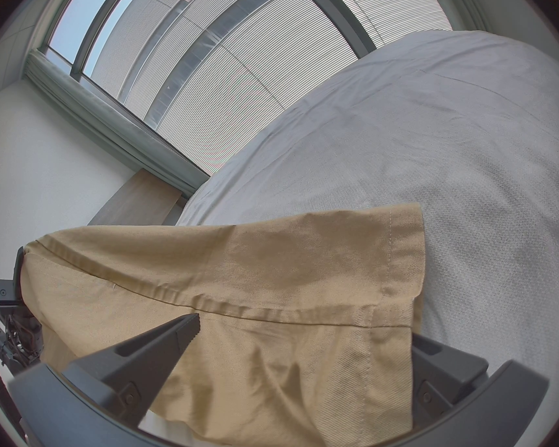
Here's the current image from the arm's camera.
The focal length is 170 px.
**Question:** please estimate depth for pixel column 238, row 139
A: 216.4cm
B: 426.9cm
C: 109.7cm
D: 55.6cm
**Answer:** C

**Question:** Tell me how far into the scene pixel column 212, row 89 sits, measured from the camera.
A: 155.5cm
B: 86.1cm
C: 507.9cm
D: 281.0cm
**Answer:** B

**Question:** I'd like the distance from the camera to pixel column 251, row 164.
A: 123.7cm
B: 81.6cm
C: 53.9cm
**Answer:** C

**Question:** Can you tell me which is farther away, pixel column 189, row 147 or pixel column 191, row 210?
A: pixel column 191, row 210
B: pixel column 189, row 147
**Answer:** B

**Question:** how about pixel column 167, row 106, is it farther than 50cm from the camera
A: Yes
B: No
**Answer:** A

